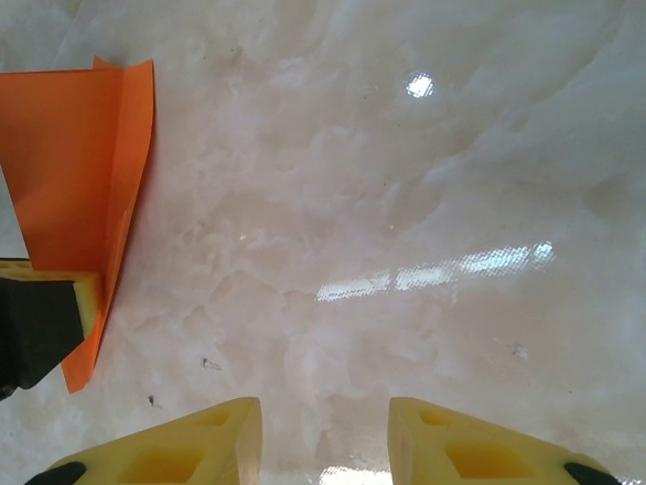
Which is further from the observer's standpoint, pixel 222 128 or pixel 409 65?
pixel 222 128

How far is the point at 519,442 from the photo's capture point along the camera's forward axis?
0.07 m

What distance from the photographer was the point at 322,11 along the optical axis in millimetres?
188

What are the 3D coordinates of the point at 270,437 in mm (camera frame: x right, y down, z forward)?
(-25, 95, 208)

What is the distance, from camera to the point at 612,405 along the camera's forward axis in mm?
139

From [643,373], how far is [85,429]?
1.023 ft

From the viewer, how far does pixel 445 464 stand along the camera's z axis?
63 millimetres

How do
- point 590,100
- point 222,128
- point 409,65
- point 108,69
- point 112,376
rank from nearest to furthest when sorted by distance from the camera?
point 590,100
point 409,65
point 222,128
point 108,69
point 112,376

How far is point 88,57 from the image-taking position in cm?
26.9

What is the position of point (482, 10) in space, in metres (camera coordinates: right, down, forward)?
(0.057, -0.083, 0.156)

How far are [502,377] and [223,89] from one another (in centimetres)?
18.0

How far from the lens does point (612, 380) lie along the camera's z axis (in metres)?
0.14

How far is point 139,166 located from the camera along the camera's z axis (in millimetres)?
246

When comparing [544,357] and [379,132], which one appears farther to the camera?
[379,132]

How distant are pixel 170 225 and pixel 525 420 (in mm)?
192

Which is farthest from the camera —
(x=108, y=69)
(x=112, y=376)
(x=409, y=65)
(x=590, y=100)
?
(x=112, y=376)

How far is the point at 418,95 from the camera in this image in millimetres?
169

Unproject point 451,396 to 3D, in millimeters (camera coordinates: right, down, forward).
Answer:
(49, 59, 165)

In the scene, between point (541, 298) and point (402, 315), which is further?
point (402, 315)

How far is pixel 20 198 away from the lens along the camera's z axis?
21.8cm

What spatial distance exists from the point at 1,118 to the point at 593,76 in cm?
24.8

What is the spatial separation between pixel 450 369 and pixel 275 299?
8.4cm

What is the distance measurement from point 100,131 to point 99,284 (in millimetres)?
89
